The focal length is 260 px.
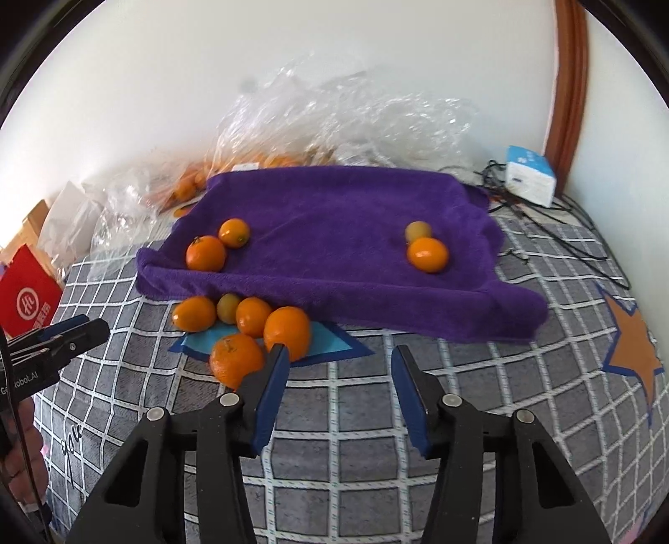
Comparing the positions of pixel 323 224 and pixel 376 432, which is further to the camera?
pixel 323 224

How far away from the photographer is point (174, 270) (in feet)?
0.677

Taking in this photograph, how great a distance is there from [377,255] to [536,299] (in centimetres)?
15.1

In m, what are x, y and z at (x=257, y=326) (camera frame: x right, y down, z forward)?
(-0.061, 0.031, 0.184)

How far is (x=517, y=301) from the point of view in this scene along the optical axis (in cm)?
16.0

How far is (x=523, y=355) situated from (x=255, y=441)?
0.203 m

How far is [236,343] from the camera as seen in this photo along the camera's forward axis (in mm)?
165

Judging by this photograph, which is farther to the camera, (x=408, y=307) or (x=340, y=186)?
(x=340, y=186)

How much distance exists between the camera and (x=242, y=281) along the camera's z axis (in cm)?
19.4

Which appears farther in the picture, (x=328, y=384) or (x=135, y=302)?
(x=135, y=302)

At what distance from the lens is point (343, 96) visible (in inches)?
13.23

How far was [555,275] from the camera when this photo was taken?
0.215 metres

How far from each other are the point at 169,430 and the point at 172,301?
20.9 cm

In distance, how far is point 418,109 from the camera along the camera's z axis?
302 millimetres

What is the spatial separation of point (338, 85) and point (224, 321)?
0.390 m

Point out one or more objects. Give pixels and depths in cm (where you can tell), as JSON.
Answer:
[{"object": "purple towel", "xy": [335, 234], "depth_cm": 26.9}, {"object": "white-blue box", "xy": [530, 176], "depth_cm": 29.7}, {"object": "red box", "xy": [29, 301]}]

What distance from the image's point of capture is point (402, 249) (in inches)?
9.69

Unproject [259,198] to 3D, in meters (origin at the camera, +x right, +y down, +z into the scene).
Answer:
(-0.109, -0.118, 0.328)
